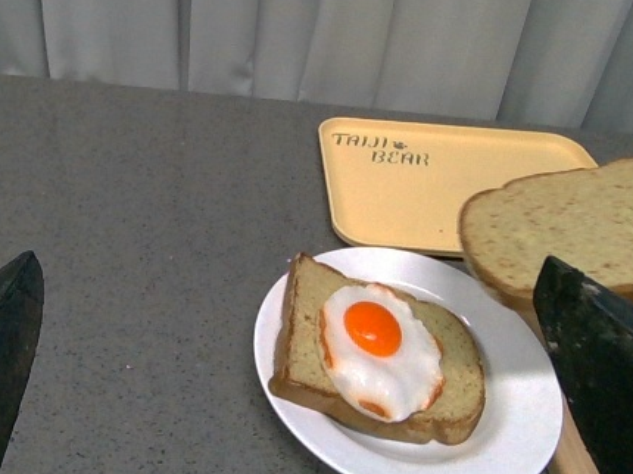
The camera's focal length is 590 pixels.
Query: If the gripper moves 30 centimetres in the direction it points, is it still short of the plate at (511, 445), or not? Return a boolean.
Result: false
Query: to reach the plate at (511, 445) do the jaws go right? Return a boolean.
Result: true
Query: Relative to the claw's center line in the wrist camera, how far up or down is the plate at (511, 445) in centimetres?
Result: The plate at (511, 445) is 26 centimetres down.
